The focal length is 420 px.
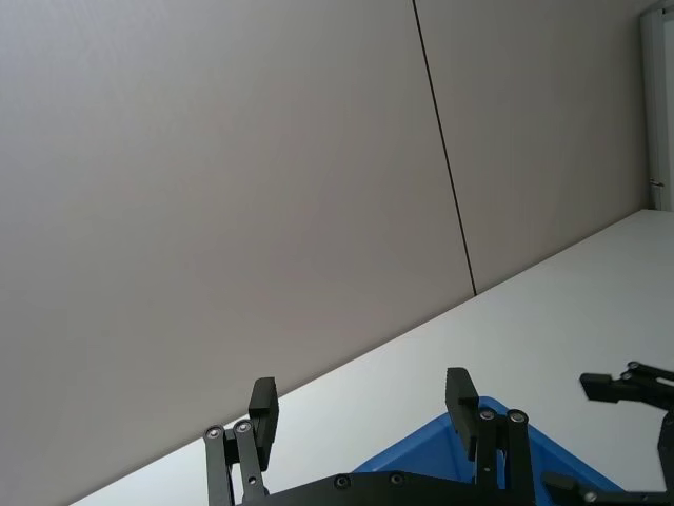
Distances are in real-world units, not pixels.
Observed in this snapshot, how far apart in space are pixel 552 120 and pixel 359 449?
0.607m

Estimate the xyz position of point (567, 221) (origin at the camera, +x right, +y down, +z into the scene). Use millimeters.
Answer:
(420, -46, 759)

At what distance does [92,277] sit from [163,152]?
165mm

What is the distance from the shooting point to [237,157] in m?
0.511

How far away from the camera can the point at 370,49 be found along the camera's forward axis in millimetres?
555

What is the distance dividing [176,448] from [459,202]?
537 millimetres

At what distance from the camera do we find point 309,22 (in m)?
0.519

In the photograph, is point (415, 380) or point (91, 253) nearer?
point (91, 253)

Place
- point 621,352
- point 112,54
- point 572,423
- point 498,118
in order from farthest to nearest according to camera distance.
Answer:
point 498,118 > point 621,352 > point 112,54 > point 572,423

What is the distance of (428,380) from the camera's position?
1.719ft

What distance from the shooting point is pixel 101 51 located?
43.8cm

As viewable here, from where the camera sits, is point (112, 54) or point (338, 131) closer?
point (112, 54)

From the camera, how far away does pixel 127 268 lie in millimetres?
482

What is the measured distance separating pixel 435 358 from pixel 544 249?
0.341 m

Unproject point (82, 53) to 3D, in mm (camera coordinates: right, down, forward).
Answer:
(-269, -203, 431)

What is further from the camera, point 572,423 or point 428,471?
point 572,423

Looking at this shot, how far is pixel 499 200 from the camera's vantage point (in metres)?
0.688

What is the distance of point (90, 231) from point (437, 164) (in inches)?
18.54

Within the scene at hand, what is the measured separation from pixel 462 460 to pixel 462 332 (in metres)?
0.243

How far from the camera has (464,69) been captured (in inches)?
24.29

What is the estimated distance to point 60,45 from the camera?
423mm

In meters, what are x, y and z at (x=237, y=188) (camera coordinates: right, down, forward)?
(-0.126, -0.073, 0.517)

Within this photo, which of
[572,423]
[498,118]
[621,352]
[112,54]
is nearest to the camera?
[572,423]
